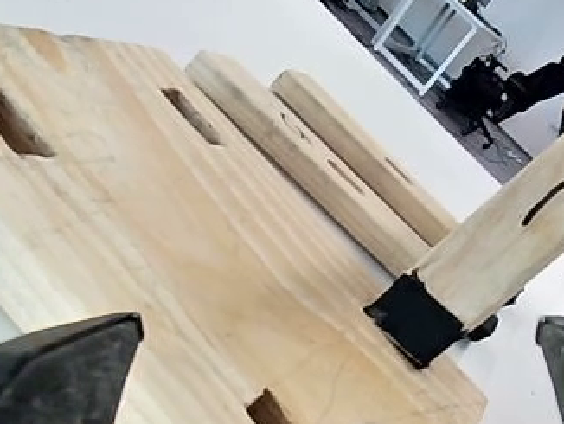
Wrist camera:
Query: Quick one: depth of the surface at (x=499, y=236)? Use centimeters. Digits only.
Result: 23.4
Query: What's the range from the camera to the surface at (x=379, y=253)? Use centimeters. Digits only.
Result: 30.9
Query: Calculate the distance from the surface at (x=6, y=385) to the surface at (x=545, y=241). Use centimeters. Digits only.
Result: 22.5
